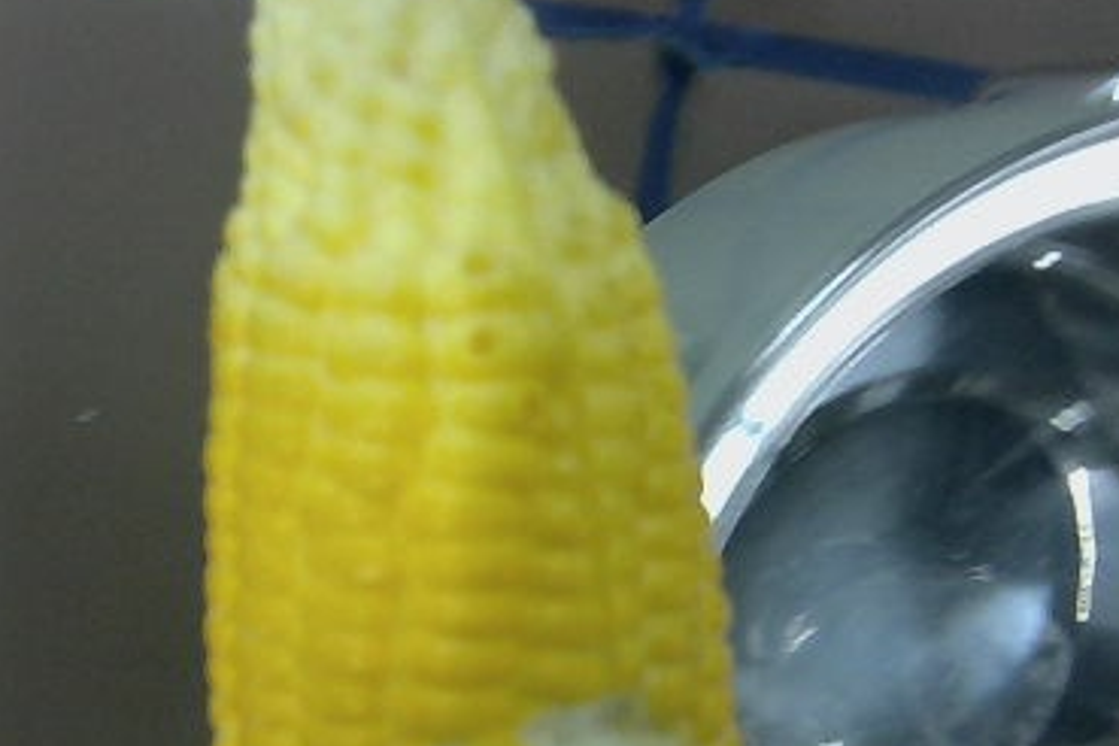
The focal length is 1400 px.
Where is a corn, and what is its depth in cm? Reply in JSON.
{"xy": [468, 623], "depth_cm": 11.1}
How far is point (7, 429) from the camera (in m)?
0.346
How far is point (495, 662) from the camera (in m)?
0.111
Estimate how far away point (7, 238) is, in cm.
33.9
